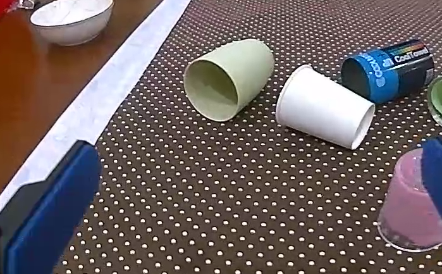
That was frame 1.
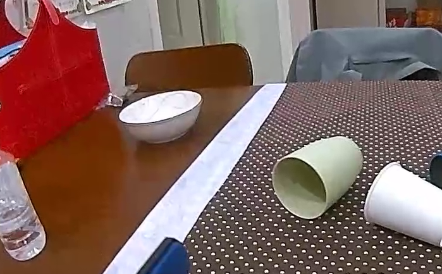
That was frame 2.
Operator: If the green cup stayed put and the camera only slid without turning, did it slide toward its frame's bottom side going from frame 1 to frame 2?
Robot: No.
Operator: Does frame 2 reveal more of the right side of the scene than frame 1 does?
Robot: No.
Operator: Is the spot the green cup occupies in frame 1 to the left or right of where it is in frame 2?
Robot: Left.
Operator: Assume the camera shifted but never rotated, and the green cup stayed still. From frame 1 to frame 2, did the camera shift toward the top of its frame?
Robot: Yes.
